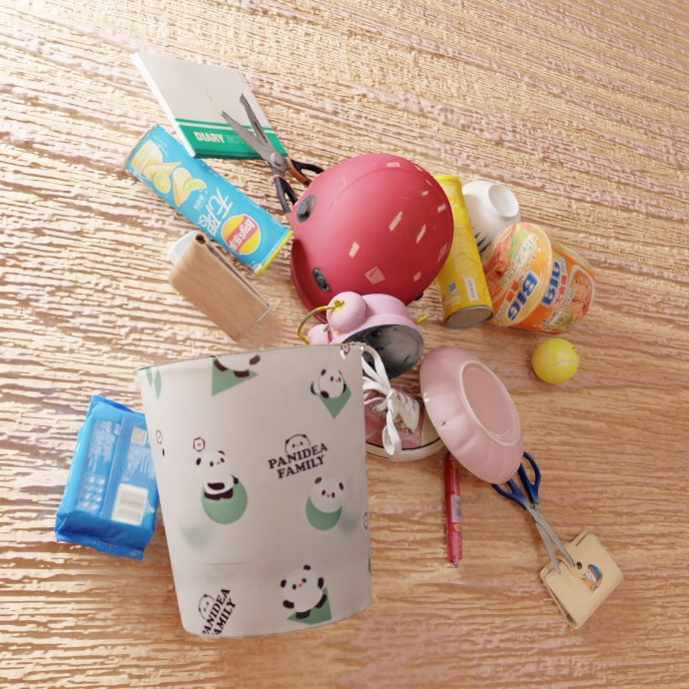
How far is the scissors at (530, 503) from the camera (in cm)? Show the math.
Edge pixels: (511, 478), (577, 564)
Real size across the view ≈ 14.2 cm
Apparent size = √((577 - 511)² + (564 - 478)²) = 108 px
Focal length ≈ 920 px
Distance = focal length × real size / apparent size = 920 × 14.2 / 108 = 121.0 cm
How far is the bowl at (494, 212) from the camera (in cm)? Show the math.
Edge pixels: (466, 183), (483, 251)
Real size across the view ≈ 10.4 cm
Apparent size = √((483 - 466)² + (251 - 183)²) = 70 px
Distance = focal length × real size / apparent size = 920 × 10.4 / 70 = 136.7 cm
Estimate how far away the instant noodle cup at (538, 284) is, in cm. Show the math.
Edge pixels: (484, 276), (595, 276)
Real size across the view ≈ 15.6 cm
Apparent size = 595 - 484 = 111 px
Distance = focal length × real size / apparent size = 920 × 15.6 / 111 = 129.3 cm
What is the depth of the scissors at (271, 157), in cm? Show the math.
Edge pixels: (225, 112), (305, 185)
Real size across the view ≈ 14.2 cm
Apparent size = √((305 - 225)² + (185 - 112)²) = 108 px
Distance = focal length × real size / apparent size = 920 × 14.2 / 108 = 121.0 cm
